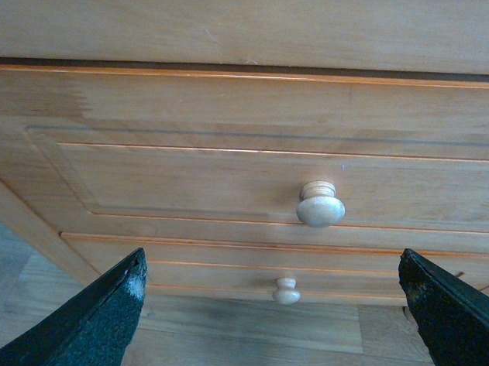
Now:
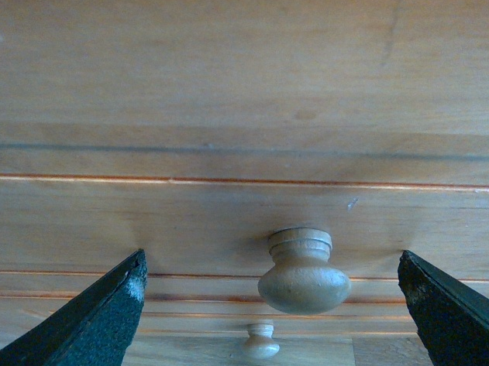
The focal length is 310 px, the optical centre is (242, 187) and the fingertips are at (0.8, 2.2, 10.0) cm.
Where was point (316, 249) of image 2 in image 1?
[326, 191]
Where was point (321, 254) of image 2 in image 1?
[329, 193]
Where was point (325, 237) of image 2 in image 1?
[331, 186]
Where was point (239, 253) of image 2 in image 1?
[285, 198]
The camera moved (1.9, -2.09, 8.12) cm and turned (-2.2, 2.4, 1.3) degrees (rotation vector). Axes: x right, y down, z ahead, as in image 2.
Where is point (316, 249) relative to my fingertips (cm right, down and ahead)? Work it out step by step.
Match in image 1: (326, 191)
Lens distortion: small
Corrected for the turn = (326, 191) rotated by (2.2, -2.4, -1.3) degrees = (312, 177)
Parallax in y = 177 - 249 = -72 px
Pixels from centre = 177 - 187 = -10 px
Depth = (focal length · move down - pixels from centre · move ahead) / parallax = (310 · (-2.09) - (-10) · 8.12) / (-72) = (-647.9 - (-81.2)) / (-72) = -566.7 / (-72) = 7.9 cm
Right of the camera = (x - centre x) · depth / focal length = (316 - 242) · 7.9 / 310 = 1.9 cm
Down from the camera = (y - centre y) · depth / focal length = (249 - 187) · 7.9 / 310 = 1.6 cm
Offset = (right, down, depth) - fingertips = (1.9, 1.6, 7.9) - (0.8, 2.2, 10.0) = (1.1, -0.6, -2.1) cm
Would the fingertips close on that exact spot? maybe
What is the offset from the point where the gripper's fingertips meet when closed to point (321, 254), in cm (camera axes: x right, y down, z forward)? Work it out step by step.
Match in image 1: (329, 193)
Lens distortion: small
Corrected for the turn = (329, 193) rotated by (2.2, -2.4, -1.3) degrees = (315, 179)
Parallax in y = 179 - 254 = -75 px
Pixels from centre = 179 - 187 = -8 px
Depth = (focal length · move down - pixels from centre · move ahead) / parallax = (310 · (-2.09) - (-8) · 8.12) / (-75) = (-647.9 - (-64.96)) / (-75) = -582.94 / (-75) = 7.8 cm
Right of the camera = (x - centre x) · depth / focal length = (321 - 242) · 7.8 / 310 = 2.0 cm
Down from the camera = (y - centre y) · depth / focal length = (254 - 187) · 7.8 / 310 = 1.7 cm
Offset = (right, down, depth) - fingertips = (2.0, 1.7, 7.8) - (0.8, 2.2, 10.0) = (1.2, -0.5, -2.2) cm
Would the fingertips close on that exact spot? maybe
